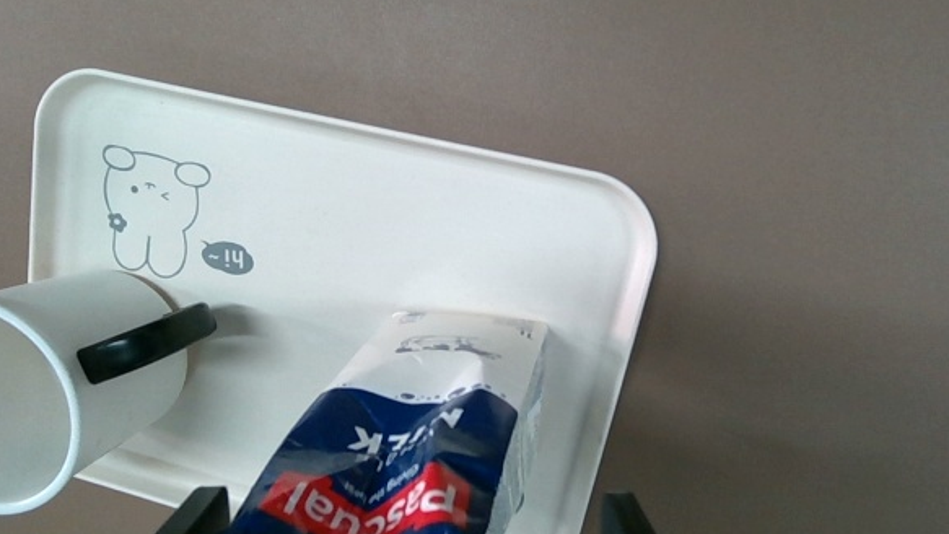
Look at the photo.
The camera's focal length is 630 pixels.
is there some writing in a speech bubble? yes, it says hi
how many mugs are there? there's one mug.
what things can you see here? a white mug with a black handle, a pascual milk carton and a white tray with a cartoon drawing on it, all on a brown surface.
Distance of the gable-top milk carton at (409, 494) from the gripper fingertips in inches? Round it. 1 inch
